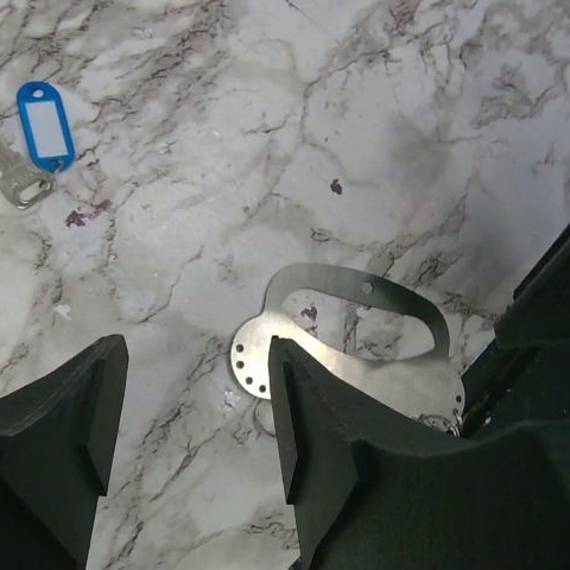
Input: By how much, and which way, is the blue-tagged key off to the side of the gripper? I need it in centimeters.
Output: left: 8.3 cm
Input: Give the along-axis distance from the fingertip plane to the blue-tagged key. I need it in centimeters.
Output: 14.2 cm
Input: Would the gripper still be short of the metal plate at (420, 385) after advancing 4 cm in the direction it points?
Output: yes
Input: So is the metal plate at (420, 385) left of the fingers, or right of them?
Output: right
